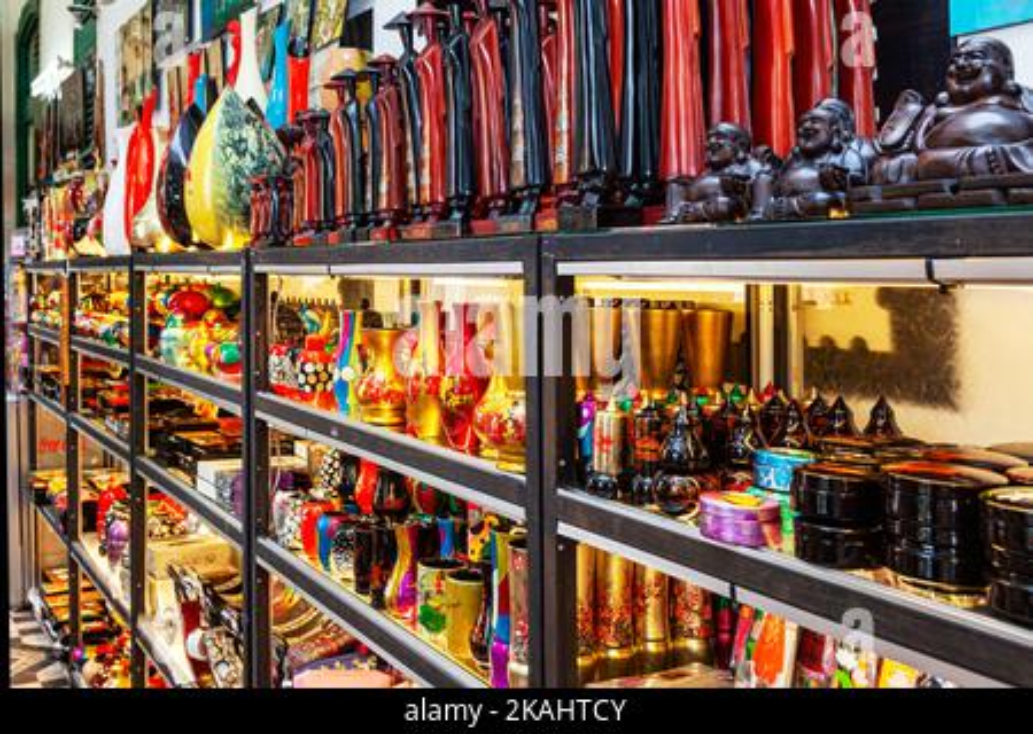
<question>Can I get the width of the flower patterned vase at (228,170)?</question>
<answer>The flower patterned vase at (228,170) is approximately 0.18 m in width.</answer>
<question>Need to know how long the tall vase at (180,168) is before moving on.</question>
<answer>Physically, the tall vase at (180,168) is about 0.36 m in length.</answer>
<question>Report the longest visible dimension of the red vase at (141,164).</question>
<answer>Measured along its longest side, the red vase at (141,164) is about 0.36 m.</answer>
